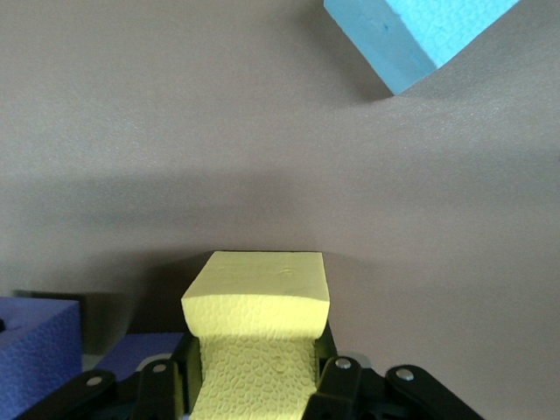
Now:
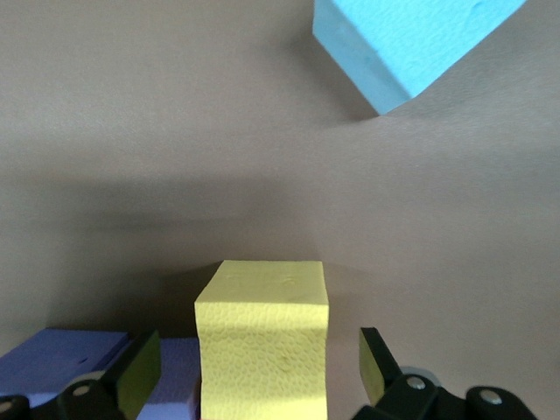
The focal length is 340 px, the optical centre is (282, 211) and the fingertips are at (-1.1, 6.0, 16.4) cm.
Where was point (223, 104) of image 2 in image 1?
[226, 83]
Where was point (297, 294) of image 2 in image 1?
[294, 286]
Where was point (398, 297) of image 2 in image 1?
[410, 289]
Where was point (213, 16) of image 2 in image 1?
out of view
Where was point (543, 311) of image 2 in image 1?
out of view
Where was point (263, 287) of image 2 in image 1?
[258, 278]
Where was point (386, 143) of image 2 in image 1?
[400, 126]
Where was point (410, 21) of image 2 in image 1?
out of view
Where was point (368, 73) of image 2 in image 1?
[386, 45]
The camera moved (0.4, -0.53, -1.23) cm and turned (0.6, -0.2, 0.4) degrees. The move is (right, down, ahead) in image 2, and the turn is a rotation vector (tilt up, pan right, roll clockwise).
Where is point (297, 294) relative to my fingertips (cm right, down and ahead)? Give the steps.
In image 1: (294, 286)
Lens distortion: small
With the camera's turn undone = (294, 286) rotated by (-0.6, 0.2, -0.4) degrees = (296, 290)
Parallax in y = 290 - 294 = -4 px, too small to triangulate
Estimated depth: about 15.4 cm
Right of the camera = (x - centre x) * depth / focal length = (297 - 282) * 15.4 / 340 = 0.7 cm
Down from the camera = (y - centre y) * depth / focal length = (294 - 211) * 15.4 / 340 = 3.8 cm
Offset = (right, down, depth) - fingertips = (0.7, 3.8, 15.4) - (-1.1, 6.0, 16.4) = (1.8, -2.2, -1.0) cm
Between the fingers? no
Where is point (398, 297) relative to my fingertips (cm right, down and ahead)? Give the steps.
In image 1: (410, 289)
Lens distortion: small
With the camera's turn undone = (410, 289) rotated by (-0.6, 0.2, -0.4) degrees = (412, 292)
Parallax in x = 412 - 398 = 14 px
Pixels from centre = 412 - 282 = 130 px
Depth = (focal length * move right - pixels from centre * move ahead) / parallax = (340 * 0.4 - 130 * (-1.23)) / 14 = (136 - (-159.9)) / 14 = 295.9 / 14 = 21.1 cm
Right of the camera = (x - centre x) * depth / focal length = (398 - 282) * 21.1 / 340 = 7.2 cm
Down from the camera = (y - centre y) * depth / focal length = (297 - 211) * 21.1 / 340 = 5.3 cm
Offset = (right, down, depth) - fingertips = (7.2, 5.3, 21.1) - (-1.1, 6.0, 16.4) = (8.3, -0.7, 4.7) cm
Between the fingers? no
